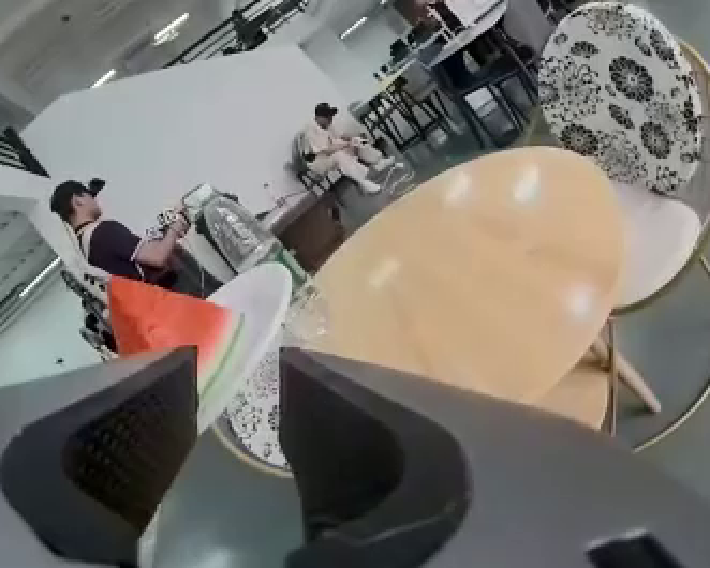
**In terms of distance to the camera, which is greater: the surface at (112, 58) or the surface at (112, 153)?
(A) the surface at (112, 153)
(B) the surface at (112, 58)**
B

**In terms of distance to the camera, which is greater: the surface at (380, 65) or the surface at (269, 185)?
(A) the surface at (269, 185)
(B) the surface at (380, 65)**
B

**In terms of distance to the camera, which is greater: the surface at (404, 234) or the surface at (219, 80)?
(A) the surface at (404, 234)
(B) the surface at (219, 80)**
B

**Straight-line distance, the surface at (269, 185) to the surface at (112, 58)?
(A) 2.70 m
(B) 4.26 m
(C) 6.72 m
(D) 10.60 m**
B

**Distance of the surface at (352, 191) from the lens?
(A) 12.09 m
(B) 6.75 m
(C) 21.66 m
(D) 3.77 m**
D

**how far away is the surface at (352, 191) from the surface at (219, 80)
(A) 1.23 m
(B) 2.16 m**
B

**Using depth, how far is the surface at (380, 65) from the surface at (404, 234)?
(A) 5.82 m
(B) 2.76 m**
A

